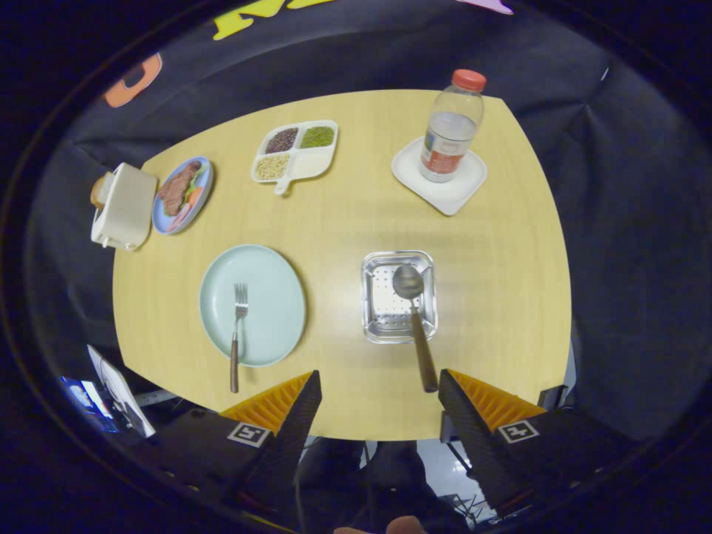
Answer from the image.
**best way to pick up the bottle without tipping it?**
grip around the body, keep it upright

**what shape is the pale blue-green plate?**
round

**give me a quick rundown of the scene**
A light wood table is set with several dishes, including a pale blue-green plate with a fork on it and a metal tray with a spoon across it. Toward the far side there's a sectioned dish of grains or beans, a plate of food, a white toaster and a clear bottle with a red cap. Two orange-ribbed gripper fingers show at the bottom, and dark fabric surrounds the table.

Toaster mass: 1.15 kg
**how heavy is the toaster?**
The toaster's mass is 1.15 kg.

**depth of the plate at 252,304
(in metres)**
Somewhere near 0.36 metres.

**Is the spot at 447,279 farther from the camera than the spot at 218,216, or is it the other way around?**
It's the spot at 218,216.

**Estimate the distance from the camera to the fork at 236,334. (in metres)**
Approximately 0.34 metres.

